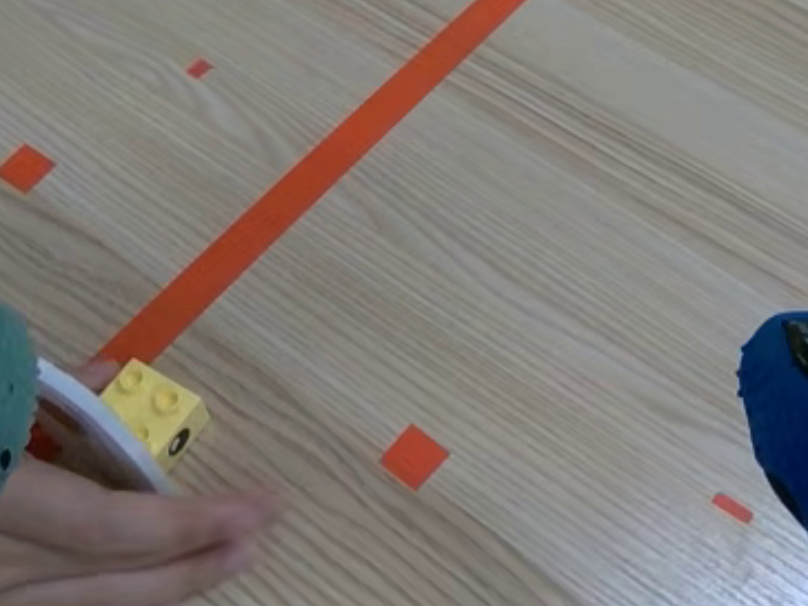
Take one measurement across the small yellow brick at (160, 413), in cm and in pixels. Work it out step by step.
Actual span ≈ 3.6 cm
Edge pixels: (119, 372), (190, 443)
Span in pixels = √((190 - 119)² + (443 - 372)²) = 100 px
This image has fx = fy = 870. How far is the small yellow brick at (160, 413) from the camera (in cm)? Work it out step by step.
Distance = focal length × actual span / span in pixels = 870 × 3.6 / 100 = 31.3 cm
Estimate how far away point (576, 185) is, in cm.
39.4
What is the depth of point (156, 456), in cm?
30.6
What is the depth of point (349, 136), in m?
0.399
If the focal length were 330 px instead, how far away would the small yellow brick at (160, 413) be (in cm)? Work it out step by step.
Distance = focal length × actual span / span in pixels = 330 × 3.6 / 100 = 11.9 cm
